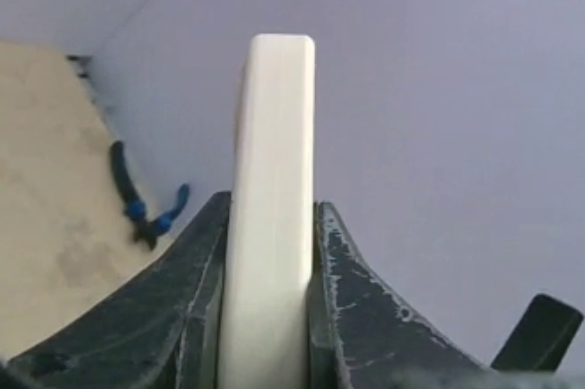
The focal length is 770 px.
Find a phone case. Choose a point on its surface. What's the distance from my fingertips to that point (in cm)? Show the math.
Where the fingertips would meet: at (276, 214), depth: about 14.8 cm
Phone case: at (271, 171), depth: about 11.6 cm
Ahead = object depth - fingertip depth = 11.6 - 14.8 = -3.2 cm
Right of the fingertips: about 0.1 cm
Down from the fingertips: about -1.2 cm
Distance = sqrt(ahead^2 + right^2 + down^2) = sqrt((-3.2)^2 + 0.1^2 + (-1.2)^2) = 3.4 cm
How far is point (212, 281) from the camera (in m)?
0.101
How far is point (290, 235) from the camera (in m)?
0.110
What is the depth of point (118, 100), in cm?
100.9
